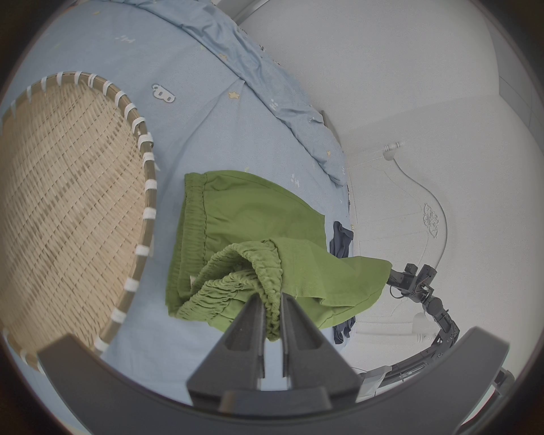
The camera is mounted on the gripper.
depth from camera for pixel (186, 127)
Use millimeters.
207 mm

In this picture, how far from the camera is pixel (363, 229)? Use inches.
36.7 in

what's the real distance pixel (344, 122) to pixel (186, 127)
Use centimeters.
172.9 cm

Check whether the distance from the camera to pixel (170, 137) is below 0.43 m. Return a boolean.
true

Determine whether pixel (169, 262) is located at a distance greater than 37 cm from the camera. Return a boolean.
false

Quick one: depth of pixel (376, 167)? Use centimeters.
101.4 cm

